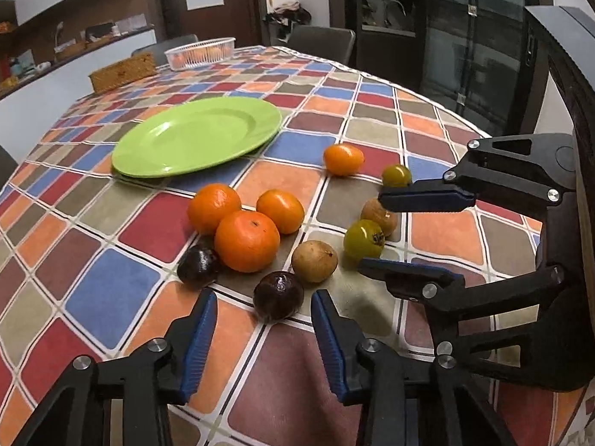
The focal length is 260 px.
Input: Quick check: the dark purple fruit wider than 1 cm?
1. Yes
2. No
Output: 1.
Input: how far away is the green plate from the camera in this shot
1. 61 cm
2. 32 cm
3. 117 cm
Output: 2.
Input: camera to the tablecloth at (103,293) distance pls
1. 11 cm
2. 26 cm
3. 17 cm
Output: 3.
